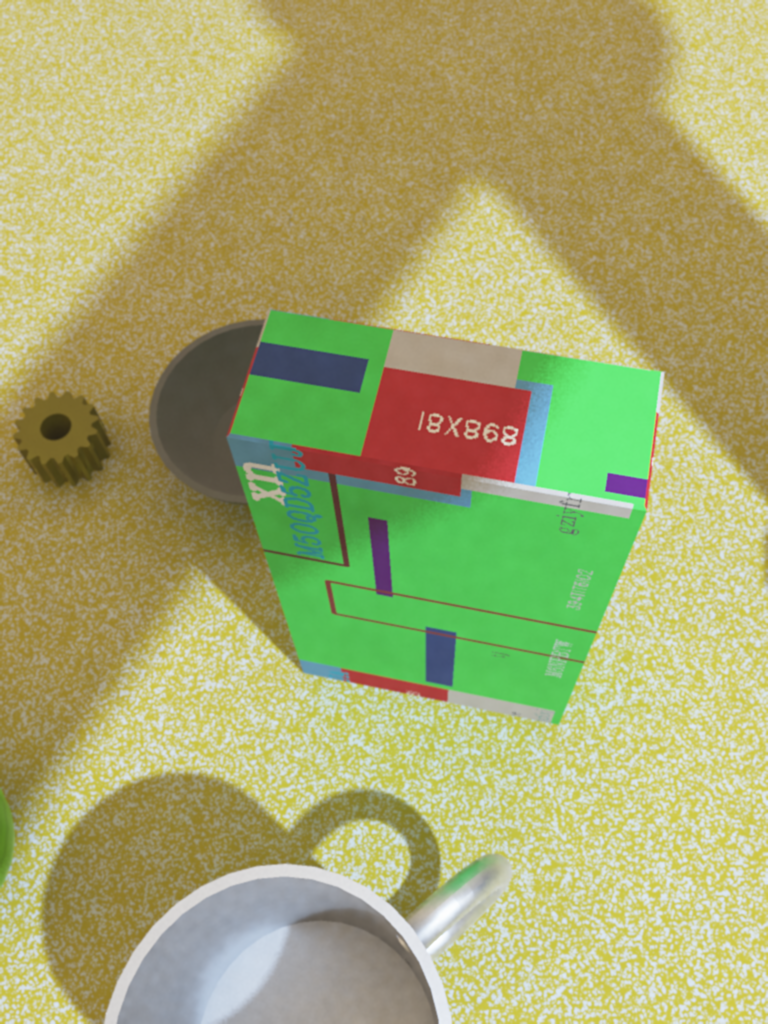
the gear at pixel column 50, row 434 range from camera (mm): 455
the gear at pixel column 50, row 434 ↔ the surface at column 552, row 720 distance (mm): 240
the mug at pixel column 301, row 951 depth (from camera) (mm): 365
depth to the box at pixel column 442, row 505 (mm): 260
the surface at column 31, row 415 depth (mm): 447
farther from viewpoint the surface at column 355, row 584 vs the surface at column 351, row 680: surface at column 351, row 680
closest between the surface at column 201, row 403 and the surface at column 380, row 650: surface at column 380, row 650
